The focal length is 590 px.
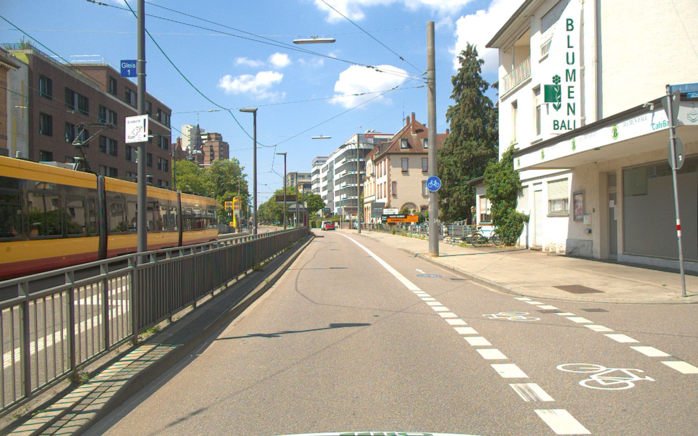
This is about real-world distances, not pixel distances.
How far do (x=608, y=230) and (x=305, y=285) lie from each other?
35.7ft

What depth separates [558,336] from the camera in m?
7.41

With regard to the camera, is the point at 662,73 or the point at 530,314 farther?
the point at 662,73

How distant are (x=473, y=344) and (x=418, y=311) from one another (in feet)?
9.41

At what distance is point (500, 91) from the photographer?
30.3 m

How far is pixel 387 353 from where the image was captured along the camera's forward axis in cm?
654

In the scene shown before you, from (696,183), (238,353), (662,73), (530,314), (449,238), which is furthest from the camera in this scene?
(449,238)

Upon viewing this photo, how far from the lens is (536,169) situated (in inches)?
830

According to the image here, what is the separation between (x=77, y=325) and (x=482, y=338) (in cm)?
464

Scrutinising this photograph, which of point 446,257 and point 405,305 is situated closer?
point 405,305

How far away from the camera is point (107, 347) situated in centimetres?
557

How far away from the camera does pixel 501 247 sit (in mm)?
27782

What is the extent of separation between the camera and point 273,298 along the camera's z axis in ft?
37.7

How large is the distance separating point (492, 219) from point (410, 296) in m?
19.3

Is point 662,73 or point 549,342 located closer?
point 549,342

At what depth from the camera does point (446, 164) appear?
165 feet

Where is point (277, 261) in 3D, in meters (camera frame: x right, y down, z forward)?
(-2.71, 1.57, 20.59)

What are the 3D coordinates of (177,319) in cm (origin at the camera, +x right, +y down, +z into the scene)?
(-244, 137, 807)

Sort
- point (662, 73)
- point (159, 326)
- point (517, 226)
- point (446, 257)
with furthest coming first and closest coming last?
1. point (517, 226)
2. point (446, 257)
3. point (662, 73)
4. point (159, 326)

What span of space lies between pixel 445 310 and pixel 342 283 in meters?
5.22

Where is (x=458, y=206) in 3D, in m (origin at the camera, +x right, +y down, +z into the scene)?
(8.55, -0.60, 48.55)

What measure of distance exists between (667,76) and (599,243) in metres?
5.65

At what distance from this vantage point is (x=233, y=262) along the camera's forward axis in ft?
42.0
